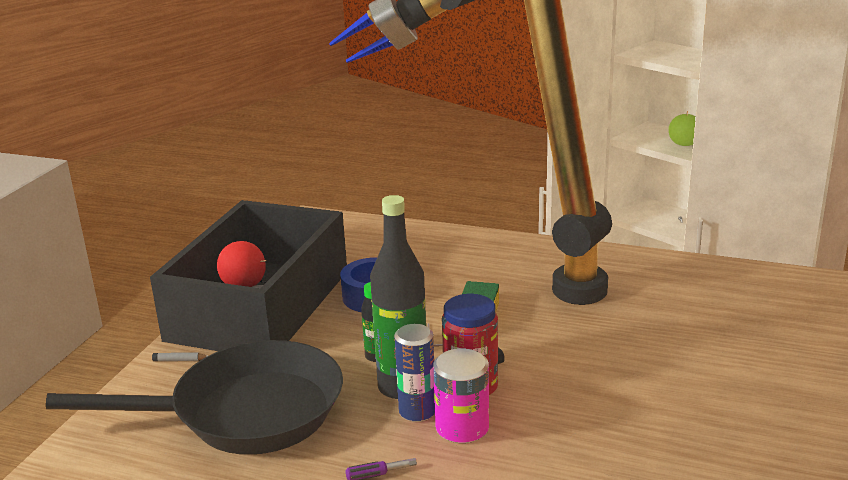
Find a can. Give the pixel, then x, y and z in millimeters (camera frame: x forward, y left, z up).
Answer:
[415, 372], at (1337, 12, -180)

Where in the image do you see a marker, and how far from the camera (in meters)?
(177, 356), 1.532 meters

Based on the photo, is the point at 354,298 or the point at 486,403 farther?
the point at 354,298

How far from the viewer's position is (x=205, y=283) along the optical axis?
1514 millimetres

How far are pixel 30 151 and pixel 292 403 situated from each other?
128.35 inches

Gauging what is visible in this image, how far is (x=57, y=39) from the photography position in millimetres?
4185

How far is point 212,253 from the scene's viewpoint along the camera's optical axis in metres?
1.689

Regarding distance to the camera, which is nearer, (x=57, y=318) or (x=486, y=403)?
(x=486, y=403)

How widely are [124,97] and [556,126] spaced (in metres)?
3.368

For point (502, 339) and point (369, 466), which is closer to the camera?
point (369, 466)

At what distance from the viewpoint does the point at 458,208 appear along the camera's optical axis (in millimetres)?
3801

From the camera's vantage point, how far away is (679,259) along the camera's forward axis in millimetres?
1780

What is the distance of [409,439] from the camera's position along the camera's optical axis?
52.98 inches

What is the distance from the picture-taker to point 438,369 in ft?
4.270

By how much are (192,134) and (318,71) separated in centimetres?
90.8

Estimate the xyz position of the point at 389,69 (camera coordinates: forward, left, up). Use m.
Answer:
(5.171, 0.181, 0.897)

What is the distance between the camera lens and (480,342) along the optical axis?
1.372 meters

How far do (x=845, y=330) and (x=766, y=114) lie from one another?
69.2cm

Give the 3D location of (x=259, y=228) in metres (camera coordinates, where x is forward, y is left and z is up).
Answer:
(1.790, 0.300, 0.021)
